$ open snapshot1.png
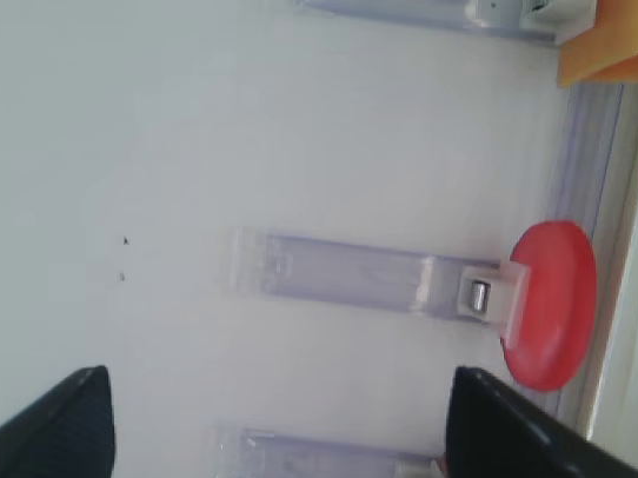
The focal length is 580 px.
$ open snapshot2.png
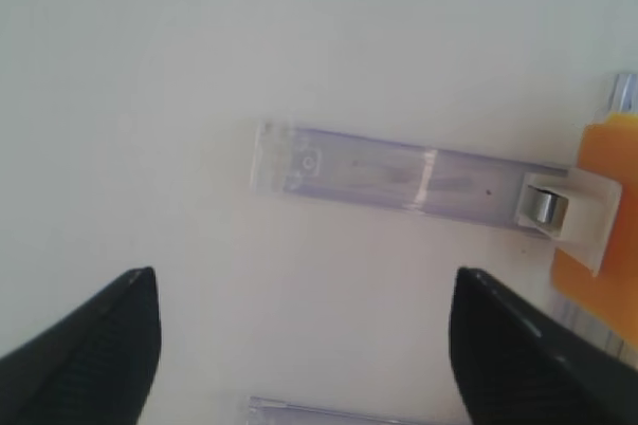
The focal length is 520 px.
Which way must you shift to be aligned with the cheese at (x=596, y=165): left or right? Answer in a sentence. With respect to the fingers, the cheese at (x=596, y=165) is located on the right.
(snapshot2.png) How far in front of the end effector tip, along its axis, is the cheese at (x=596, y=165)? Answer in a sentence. Ignoring sideways offset, the cheese at (x=596, y=165) is ahead of the fingertips along the gripper's pointing direction by 11.6 centimetres.
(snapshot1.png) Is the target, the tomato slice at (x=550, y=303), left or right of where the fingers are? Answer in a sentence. The tomato slice at (x=550, y=303) is positioned to the gripper's right.
